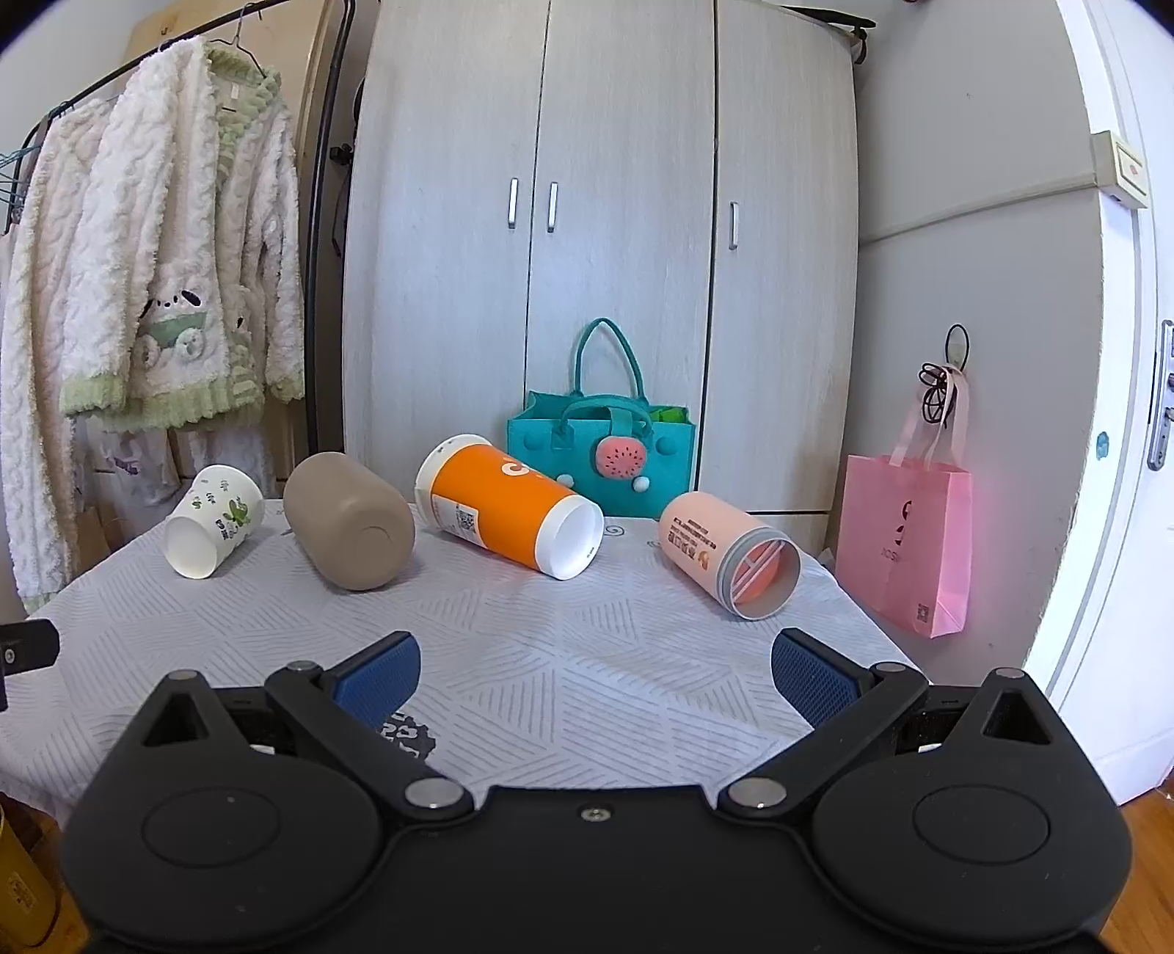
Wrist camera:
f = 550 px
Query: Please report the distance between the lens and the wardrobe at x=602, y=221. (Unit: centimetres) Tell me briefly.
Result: The z-distance from the camera to the wardrobe at x=602, y=221 is 92.2 cm.
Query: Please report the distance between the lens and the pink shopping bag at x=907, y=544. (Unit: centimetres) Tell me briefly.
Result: The z-distance from the camera to the pink shopping bag at x=907, y=544 is 80.9 cm.
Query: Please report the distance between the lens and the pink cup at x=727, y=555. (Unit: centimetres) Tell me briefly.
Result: The z-distance from the camera to the pink cup at x=727, y=555 is 33.6 cm.
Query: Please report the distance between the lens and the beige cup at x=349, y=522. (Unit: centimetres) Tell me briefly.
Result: The z-distance from the camera to the beige cup at x=349, y=522 is 31.6 cm.
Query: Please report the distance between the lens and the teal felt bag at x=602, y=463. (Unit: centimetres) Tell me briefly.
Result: The z-distance from the camera to the teal felt bag at x=602, y=463 is 83.8 cm.
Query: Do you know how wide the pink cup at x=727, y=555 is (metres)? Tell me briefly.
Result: From the image, the width of the pink cup at x=727, y=555 is estimated at 0.058 m.
